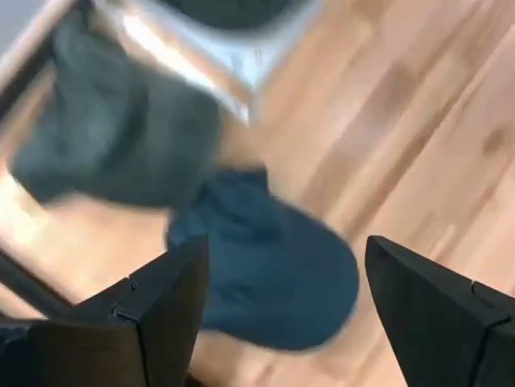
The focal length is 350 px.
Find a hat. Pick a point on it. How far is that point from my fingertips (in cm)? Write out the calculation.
Where the fingertips would meet: pixel (289, 257), depth ≈ 11.0 cm
Hat: pixel (121, 144), depth ≈ 36.0 cm
Forward = object depth - fingertip depth = 36.0 - 11.0 = 25.0 cm
Right of the fingertips ≈ -15.0 cm
Down from the fingertips ≈ -7.3 cm
Distance = sqrt(forward^2 + right^2 + down^2) = sqrt(25.0^2 + (-15.0)^2 + (-7.3)^2) = 30.1 cm
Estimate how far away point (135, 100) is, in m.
0.37
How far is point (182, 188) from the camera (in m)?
0.38
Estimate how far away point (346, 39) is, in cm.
41.8
